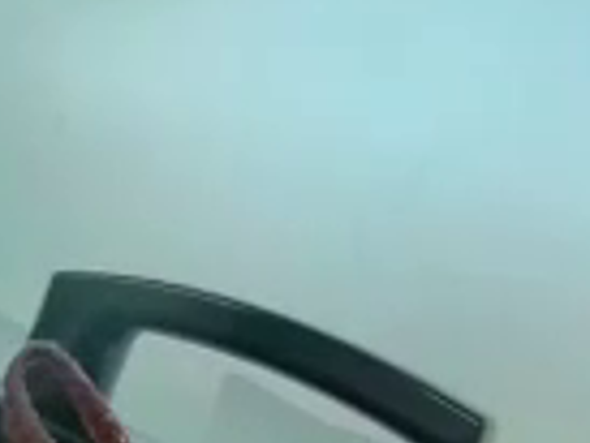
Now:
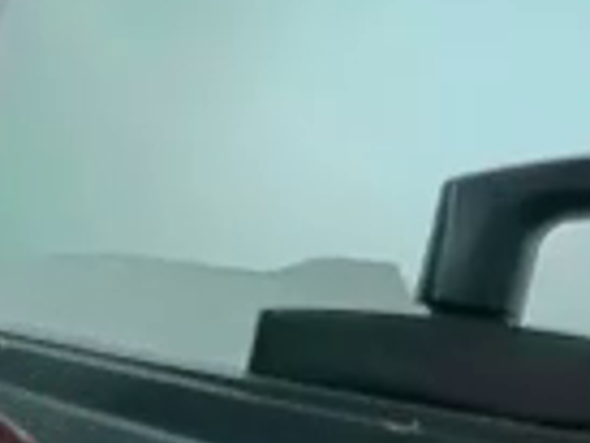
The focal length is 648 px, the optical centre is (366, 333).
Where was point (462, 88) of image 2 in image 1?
[147, 148]
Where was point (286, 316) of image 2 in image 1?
out of view
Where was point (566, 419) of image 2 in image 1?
out of view
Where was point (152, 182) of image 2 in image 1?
out of view
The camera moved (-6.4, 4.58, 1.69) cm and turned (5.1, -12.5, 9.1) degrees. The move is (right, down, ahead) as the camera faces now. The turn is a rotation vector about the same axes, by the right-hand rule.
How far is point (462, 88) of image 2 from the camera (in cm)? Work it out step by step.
Same point in image 1: (147, 148)
Lens distortion: too large to triangulate
Depth by eye ~ 20.1 cm
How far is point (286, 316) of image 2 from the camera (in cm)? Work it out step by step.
Same point in image 1: out of view, so can't triangulate
Depth by eye ~ 17.1 cm
